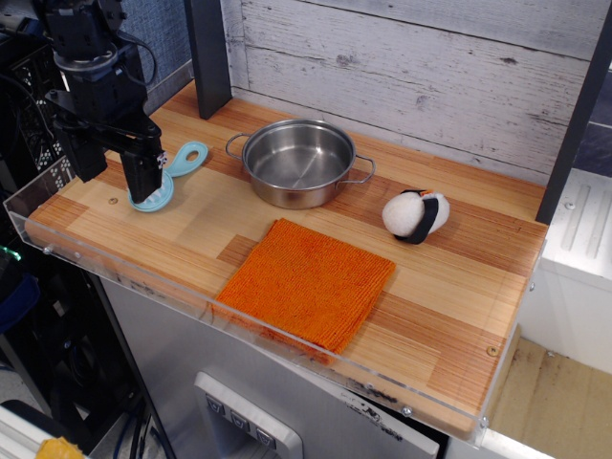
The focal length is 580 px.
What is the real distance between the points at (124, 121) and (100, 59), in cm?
4.6
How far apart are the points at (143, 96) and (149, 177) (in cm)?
6.0
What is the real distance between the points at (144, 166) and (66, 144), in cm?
7.1
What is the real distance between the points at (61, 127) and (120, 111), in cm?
5.2
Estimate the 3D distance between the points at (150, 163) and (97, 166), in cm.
8.0
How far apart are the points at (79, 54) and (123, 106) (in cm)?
5.0
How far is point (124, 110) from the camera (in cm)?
41.4
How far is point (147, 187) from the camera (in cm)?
44.1
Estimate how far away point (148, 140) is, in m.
0.400
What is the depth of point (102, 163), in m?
0.472
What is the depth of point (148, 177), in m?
0.437
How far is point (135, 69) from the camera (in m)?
0.408
